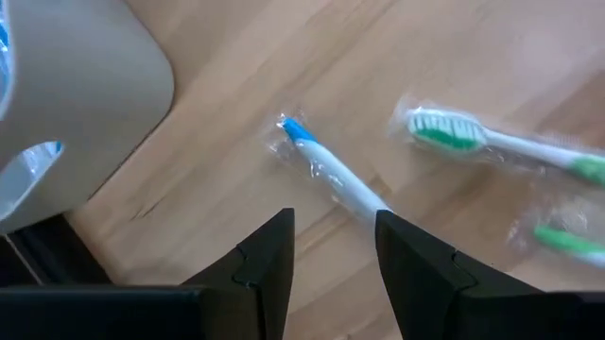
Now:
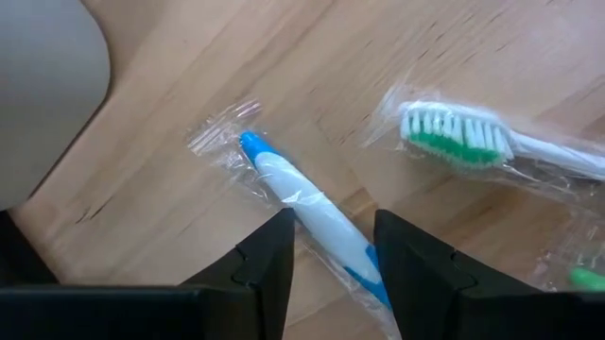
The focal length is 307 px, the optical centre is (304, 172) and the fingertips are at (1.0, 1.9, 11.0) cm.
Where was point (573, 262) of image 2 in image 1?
[535, 223]
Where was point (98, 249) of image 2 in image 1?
[149, 243]
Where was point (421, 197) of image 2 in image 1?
[424, 180]
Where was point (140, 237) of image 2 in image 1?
[190, 229]
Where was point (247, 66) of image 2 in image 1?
[287, 86]
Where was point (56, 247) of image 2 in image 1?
[107, 245]
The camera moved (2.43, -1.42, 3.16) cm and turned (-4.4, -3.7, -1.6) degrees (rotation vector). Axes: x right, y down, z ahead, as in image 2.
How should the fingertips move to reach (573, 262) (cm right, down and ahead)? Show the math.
In image 1: (535, 223)
Lens distortion: small
With the camera's turn undone = (535, 223) rotated by (4.4, 3.7, 1.6) degrees = (564, 208)
Disparity in y = 208 - 262 = -54 px
Pixels from centre = 208 - 172 = 36 px
Depth = (focal length * move down - pixels from centre * move ahead) / disparity = (307 * (-1.42) - 36 * 3.16) / (-54) = (-435.94 - 113.76) / (-54) = -549.7 / (-54) = 10.2 cm
Right of the camera ≈ 9.1 cm
Down from the camera ≈ 3.0 cm
Offset = (right, down, depth) - fingertips = (9.1, 3.0, 10.2) - (1.0, 1.9, 11.0) = (8.1, 1.1, -0.8) cm
Would closing now pinch that exact spot? no
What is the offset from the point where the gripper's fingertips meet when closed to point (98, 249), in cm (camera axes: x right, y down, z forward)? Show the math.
In image 1: (149, 243)
Lens distortion: small
With the camera's turn undone = (149, 243) rotated by (4.4, 3.7, 1.6) degrees = (174, 213)
Disparity in x = 174 - 98 = 76 px
Pixels from centre = 174 - 304 = -130 px
Depth = (focal length * move right - pixels from centre * move ahead) / disparity = (307 * 2.43 - (-130) * 3.16) / 76 = (746.01 - (-410.8)) / 76 = 1156.81 / 76 = 15.2 cm
Right of the camera = (x - centre x) * depth / focal length = (98 - 304) * 15.2 / 307 = -10.2 cm
Down from the camera = (y - centre y) * depth / focal length = (249 - 172) * 15.2 / 307 = 3.8 cm
Offset = (right, down, depth) - fingertips = (-10.2, 3.8, 15.2) - (1.0, 1.9, 11.0) = (-11.2, 1.9, 4.2) cm
Would closing now pinch that exact spot? no
